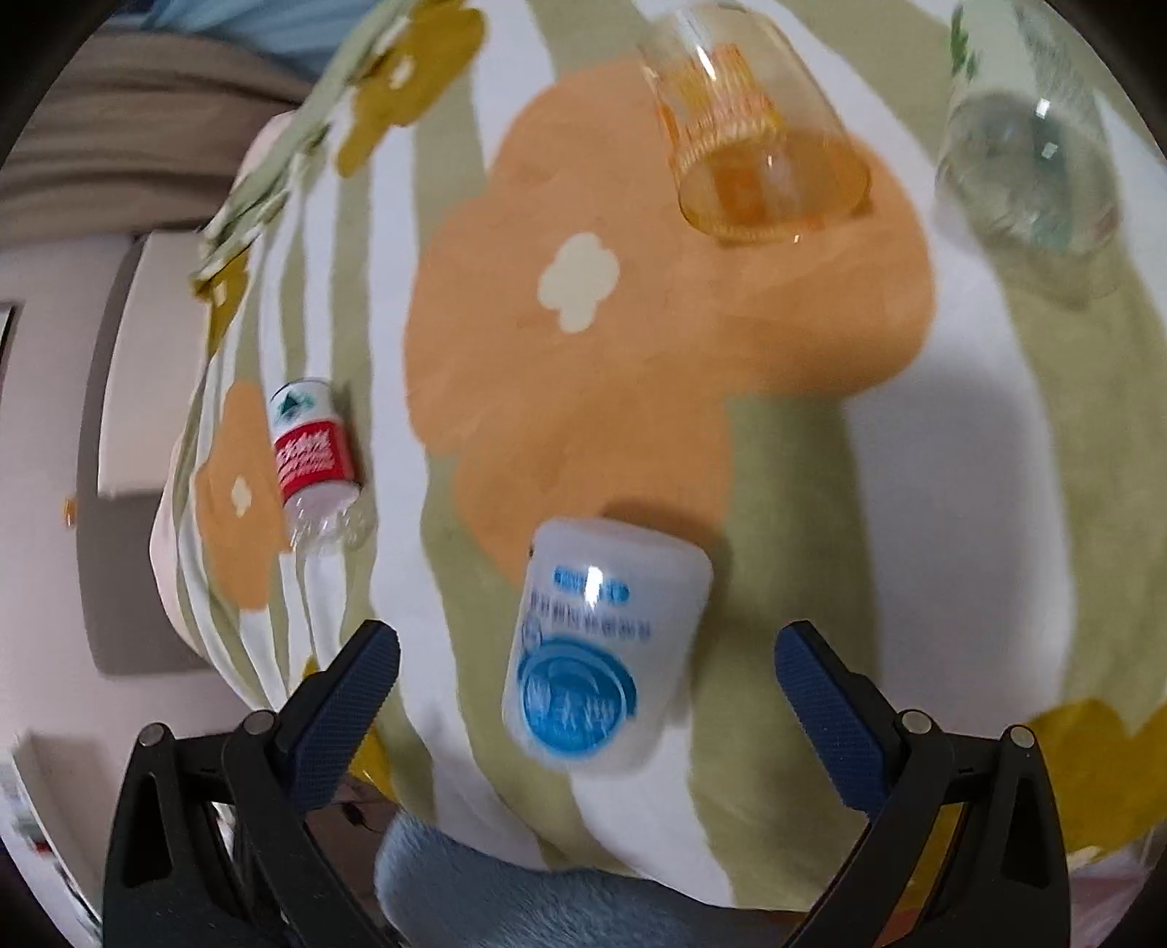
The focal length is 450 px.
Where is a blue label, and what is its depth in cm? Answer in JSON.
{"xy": [577, 693], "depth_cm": 11.5}
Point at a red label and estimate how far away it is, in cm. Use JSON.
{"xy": [313, 452], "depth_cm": 26.3}
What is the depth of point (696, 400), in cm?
14.2
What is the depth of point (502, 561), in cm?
20.1
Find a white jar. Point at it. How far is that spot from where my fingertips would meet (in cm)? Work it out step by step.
Where the fingertips would meet: at (589, 619), depth ≈ 12.9 cm
White jar: at (613, 597), depth ≈ 11.5 cm
Ahead = object depth − fingertip depth = 11.5 − 12.9 = -1.4 cm
Right of the fingertips ≈ 0.6 cm
Down from the fingertips ≈ -1.0 cm
Total distance = √(ahead² + right² + down²) = √((-1.4)² + 0.6² + (-1.0)²) = 1.8 cm
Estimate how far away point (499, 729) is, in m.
0.207
